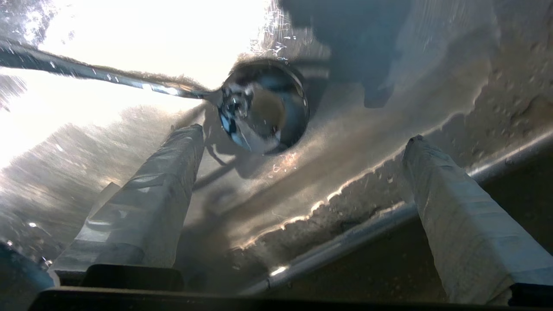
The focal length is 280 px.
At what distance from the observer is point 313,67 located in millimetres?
158

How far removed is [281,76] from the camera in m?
0.150

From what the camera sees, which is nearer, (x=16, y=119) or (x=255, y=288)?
(x=16, y=119)

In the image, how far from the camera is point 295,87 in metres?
0.152

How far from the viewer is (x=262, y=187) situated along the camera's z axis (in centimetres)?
19.2

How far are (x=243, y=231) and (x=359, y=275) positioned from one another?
89mm

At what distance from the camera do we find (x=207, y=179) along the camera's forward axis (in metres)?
0.186

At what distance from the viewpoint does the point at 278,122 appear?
0.500 ft

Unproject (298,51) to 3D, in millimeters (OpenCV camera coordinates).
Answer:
(11, -58, 154)

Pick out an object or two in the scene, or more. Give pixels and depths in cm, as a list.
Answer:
- spoon (263, 108): 14.9 cm

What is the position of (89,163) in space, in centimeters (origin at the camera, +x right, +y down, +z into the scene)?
(-11.8, 0.4, 17.3)

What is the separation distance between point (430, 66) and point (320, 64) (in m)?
0.064

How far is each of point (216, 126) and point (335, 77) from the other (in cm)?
7.6

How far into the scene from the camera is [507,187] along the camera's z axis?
0.179 meters

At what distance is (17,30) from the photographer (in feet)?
0.456

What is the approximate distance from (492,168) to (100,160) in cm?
25.7

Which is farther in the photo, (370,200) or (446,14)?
(370,200)
